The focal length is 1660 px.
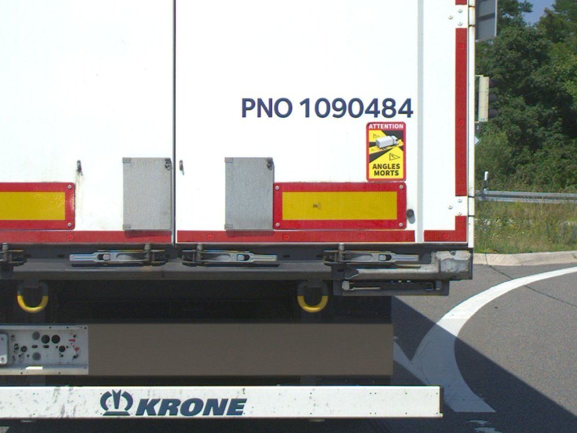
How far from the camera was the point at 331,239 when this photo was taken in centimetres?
700

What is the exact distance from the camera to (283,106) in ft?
23.8

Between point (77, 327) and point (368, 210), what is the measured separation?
3.00 meters

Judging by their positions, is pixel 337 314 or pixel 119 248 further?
pixel 337 314

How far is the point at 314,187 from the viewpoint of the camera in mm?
7346

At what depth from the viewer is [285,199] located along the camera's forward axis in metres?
7.03

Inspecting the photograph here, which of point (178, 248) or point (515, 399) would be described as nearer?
point (178, 248)

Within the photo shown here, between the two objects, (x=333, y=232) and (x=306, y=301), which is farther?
(x=306, y=301)

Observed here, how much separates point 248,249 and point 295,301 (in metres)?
2.05

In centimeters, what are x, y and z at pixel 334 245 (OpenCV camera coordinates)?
(19, 12, 702)

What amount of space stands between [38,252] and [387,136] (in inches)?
65.1

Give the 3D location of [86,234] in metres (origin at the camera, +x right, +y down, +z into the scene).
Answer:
(-0.85, 0.08, 6.98)

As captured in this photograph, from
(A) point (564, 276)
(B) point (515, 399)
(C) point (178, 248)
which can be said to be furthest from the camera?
(A) point (564, 276)

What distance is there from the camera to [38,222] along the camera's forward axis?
692 cm

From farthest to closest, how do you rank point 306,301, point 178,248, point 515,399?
1. point 515,399
2. point 306,301
3. point 178,248

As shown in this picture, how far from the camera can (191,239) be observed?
696 cm

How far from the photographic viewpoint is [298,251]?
6.98 m

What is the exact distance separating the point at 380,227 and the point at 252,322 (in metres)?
4.22

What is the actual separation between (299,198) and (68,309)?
213cm

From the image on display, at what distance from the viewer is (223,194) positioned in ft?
24.2

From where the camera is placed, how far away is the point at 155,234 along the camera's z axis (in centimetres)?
724

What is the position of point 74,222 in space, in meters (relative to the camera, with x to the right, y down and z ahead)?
(-0.90, 0.03, 6.93)

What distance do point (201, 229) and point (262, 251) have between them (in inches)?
18.3
